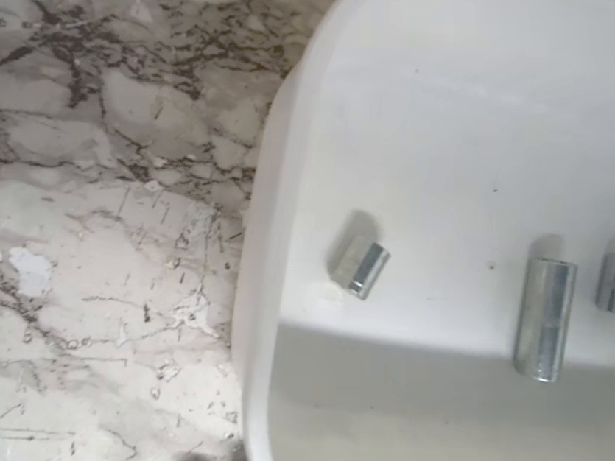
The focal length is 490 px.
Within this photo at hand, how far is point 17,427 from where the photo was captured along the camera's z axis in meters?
0.16

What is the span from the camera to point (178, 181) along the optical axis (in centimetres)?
17.6

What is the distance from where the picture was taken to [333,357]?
20.6 cm

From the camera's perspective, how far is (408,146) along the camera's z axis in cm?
20.8

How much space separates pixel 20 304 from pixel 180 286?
56 mm

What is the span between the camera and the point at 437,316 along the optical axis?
22.3 centimetres

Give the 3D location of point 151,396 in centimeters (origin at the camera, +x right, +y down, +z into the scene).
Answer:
(-5.9, 5.8, 18.0)

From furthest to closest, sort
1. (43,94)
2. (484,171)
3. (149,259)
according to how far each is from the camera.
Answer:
(484,171) → (149,259) → (43,94)

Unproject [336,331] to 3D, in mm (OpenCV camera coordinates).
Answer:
(10, 38, 205)

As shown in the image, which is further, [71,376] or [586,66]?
[586,66]

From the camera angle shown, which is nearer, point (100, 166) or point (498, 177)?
point (100, 166)

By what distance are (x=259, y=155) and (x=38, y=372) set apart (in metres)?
0.11

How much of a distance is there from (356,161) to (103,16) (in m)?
0.11

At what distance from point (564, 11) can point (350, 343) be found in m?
0.13

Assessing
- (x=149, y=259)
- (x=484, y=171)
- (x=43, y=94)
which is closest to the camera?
(x=43, y=94)

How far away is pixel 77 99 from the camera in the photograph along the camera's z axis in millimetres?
159

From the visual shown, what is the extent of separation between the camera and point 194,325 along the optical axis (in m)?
0.18

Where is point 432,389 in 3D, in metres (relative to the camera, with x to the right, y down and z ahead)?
(0.051, 0.063, 0.226)

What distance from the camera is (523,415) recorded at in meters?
0.24

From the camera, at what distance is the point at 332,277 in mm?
199

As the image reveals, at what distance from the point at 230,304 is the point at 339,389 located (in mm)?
57

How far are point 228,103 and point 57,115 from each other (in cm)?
6.1

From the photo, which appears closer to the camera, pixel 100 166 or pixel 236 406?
pixel 100 166
